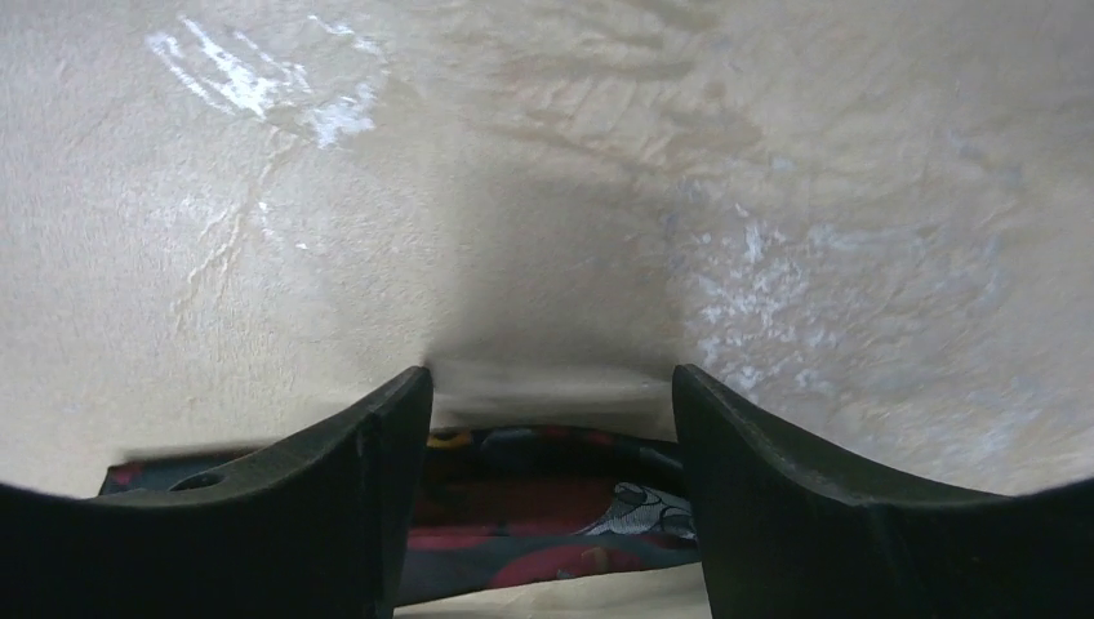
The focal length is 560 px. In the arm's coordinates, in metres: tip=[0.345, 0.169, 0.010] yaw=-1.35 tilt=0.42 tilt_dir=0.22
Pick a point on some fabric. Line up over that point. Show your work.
Fabric: at (552, 503)
Spot straight below the gripper: (551, 370)
Offset right in the image ≈ 0.000 m
Offset up in the image ≈ -0.039 m
Image right, in the arm's axes = (cos(yaw), sin(yaw)) = (cos(-1.35), sin(-1.35)) = (0.219, -0.976)
Image up, in the arm's axes = (-sin(yaw), cos(yaw)) = (0.976, 0.219)
Move = offset right × image right + offset up × image up = 0.000 × (0.219, -0.976) + (-0.039) × (0.976, 0.219) = (-0.038, -0.009) m
New position = tip + move = (0.345, 0.169) + (-0.038, -0.009) = (0.307, 0.160) m
Distance to move = √((-0.038)² + (-0.009)²) = 0.039 m
Already lined up (within 0.02 m)? 0.039 ≥ 0.02, so no
